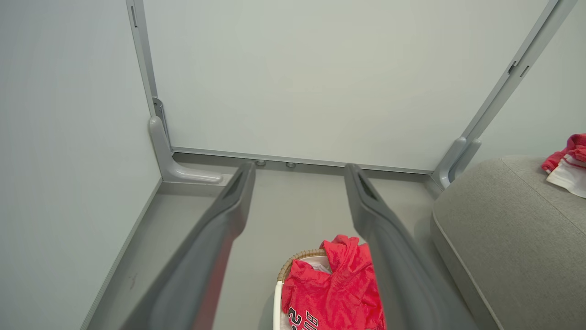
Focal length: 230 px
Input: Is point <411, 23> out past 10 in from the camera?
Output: yes
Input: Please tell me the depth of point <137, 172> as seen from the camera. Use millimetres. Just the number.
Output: 457
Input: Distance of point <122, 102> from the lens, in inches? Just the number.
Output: 15.1
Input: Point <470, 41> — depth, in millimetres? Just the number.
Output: 563
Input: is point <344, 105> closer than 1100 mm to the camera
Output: yes
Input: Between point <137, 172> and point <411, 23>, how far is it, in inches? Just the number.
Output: 28.1
